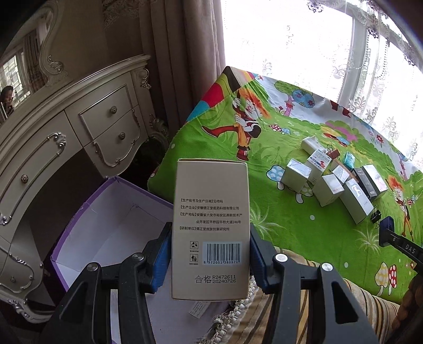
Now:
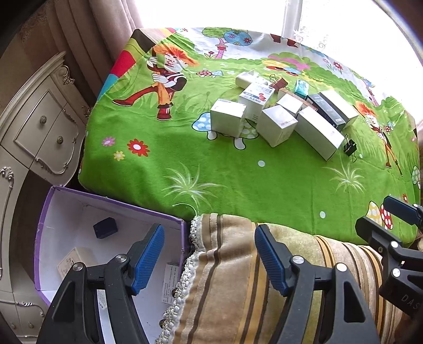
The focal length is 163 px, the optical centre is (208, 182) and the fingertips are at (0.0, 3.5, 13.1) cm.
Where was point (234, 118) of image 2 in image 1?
[303, 178]
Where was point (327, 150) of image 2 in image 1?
[359, 216]
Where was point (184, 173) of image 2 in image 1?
[255, 210]
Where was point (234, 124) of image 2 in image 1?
[301, 182]
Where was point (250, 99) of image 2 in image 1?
[314, 165]
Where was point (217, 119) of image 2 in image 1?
[290, 175]
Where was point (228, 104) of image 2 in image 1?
[299, 165]
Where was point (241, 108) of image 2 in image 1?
[308, 170]
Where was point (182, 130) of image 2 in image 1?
[257, 174]
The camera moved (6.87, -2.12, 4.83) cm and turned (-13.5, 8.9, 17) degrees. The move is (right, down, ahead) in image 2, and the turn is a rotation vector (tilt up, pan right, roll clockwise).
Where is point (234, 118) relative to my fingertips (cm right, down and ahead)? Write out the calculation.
Same point in image 1: (303, 178)
Lens distortion: too large to triangulate
Depth ≈ 20.2 cm
Right of the camera ≈ 3.5 cm
Down from the camera ≈ -8.5 cm
From the fingertips = (right, down, depth) − fingertips = (3.5, -8.5, 20.2) − (0.0, 3.5, 13.1) = (3.5, -12.0, 7.1) cm
Between the fingers? no
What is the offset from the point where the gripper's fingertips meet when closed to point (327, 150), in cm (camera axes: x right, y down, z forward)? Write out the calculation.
Same point in image 1: (359, 216)
Lens distortion: too large to triangulate
Depth ≈ 19.7 cm
Right of the camera ≈ 18.3 cm
Down from the camera ≈ -4.9 cm
From the fingertips = (right, down, depth) − fingertips = (18.3, -4.9, 19.7) − (0.0, 3.5, 13.1) = (18.3, -8.4, 6.6) cm
Between the fingers? no
